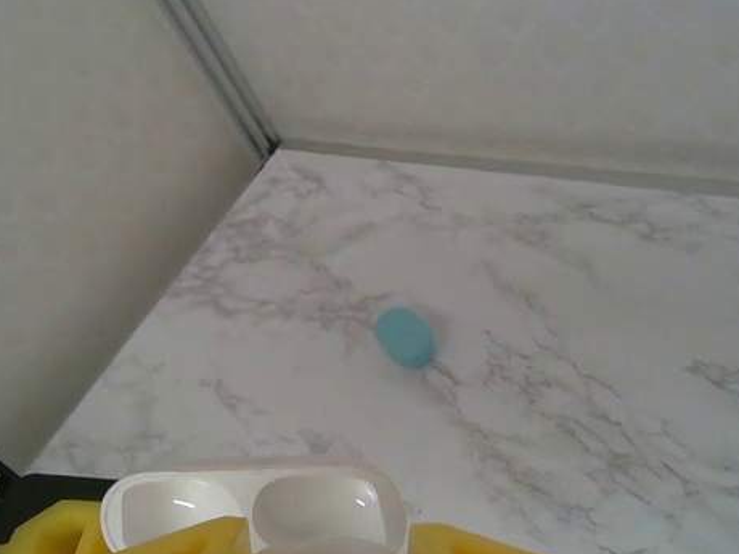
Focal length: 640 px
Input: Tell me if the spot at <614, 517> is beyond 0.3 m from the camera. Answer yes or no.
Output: Yes
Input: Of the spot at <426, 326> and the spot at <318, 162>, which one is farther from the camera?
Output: The spot at <318, 162>
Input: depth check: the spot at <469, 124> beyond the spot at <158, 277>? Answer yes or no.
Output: No
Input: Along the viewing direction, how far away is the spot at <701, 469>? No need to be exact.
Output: 0.42 m
